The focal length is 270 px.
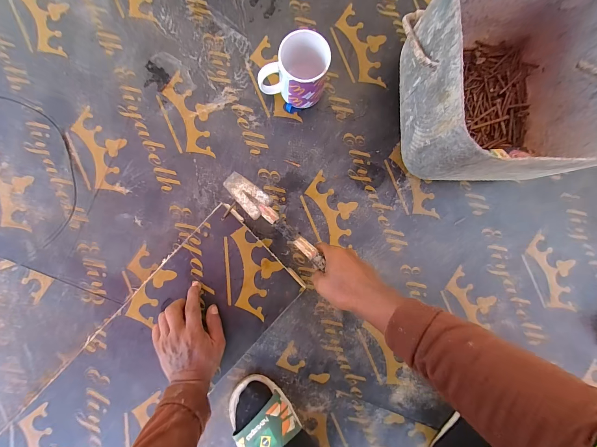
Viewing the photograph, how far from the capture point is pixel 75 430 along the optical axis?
0.449m

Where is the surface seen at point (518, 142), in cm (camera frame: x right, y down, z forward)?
(42.5, -15.6, 53.0)

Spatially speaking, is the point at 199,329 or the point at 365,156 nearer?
the point at 199,329

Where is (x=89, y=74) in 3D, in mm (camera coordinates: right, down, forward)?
(-389, -278, 512)

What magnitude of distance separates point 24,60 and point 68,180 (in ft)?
0.786

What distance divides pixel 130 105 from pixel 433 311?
601 mm

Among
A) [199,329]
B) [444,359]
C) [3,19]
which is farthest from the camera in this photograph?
[3,19]

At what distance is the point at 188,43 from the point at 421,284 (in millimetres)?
642

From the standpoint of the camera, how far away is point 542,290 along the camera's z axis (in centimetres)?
54.4

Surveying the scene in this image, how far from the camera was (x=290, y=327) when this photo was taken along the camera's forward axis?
517 millimetres

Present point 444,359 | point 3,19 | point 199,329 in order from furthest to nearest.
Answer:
point 3,19 > point 199,329 > point 444,359

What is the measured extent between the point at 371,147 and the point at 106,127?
0.503 m

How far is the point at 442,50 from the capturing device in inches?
14.58

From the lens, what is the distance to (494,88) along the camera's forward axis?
52.2cm

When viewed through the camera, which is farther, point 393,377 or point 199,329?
point 393,377

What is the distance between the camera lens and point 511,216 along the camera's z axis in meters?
0.547

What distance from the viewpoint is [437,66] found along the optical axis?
1.244 feet

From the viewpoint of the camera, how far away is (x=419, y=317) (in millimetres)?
305

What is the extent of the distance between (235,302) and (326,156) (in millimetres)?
314

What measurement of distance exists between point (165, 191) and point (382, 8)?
1.844 feet

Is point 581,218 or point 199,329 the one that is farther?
point 581,218

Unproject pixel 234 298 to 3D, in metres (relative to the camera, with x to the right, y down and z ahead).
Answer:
(-0.108, 0.126, 0.463)

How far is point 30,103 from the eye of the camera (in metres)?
0.507
